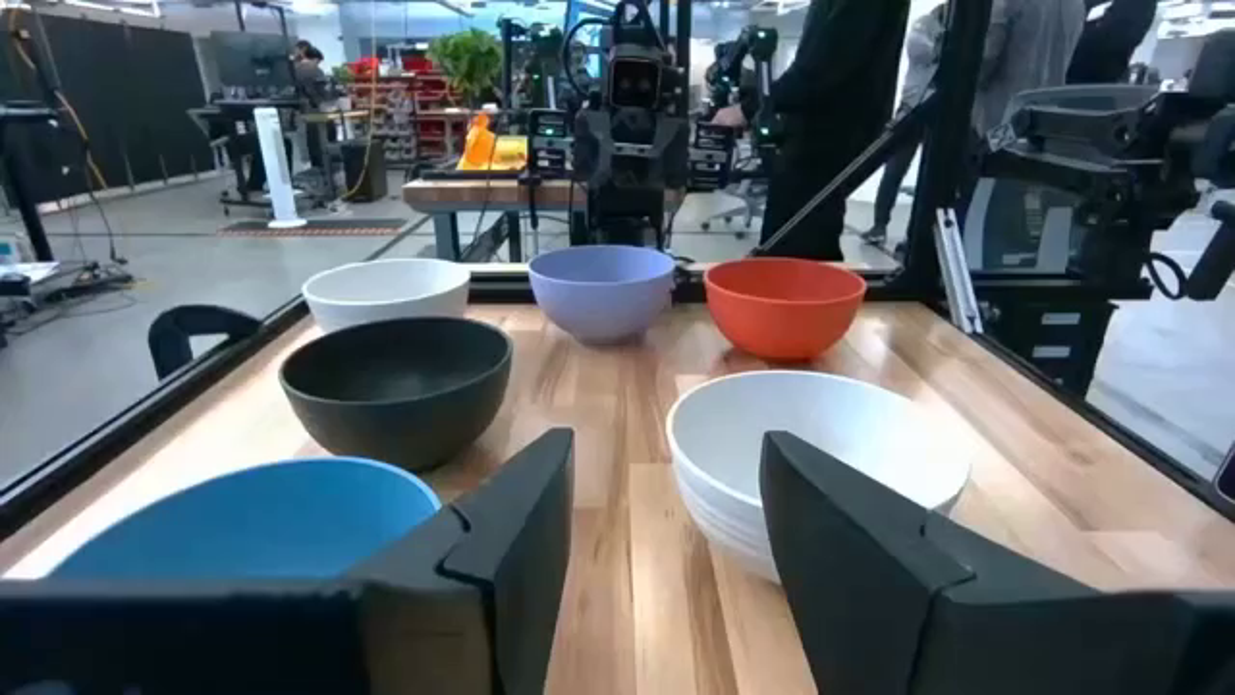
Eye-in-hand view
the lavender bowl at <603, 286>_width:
13 cm
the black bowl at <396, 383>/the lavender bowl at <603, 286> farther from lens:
the lavender bowl
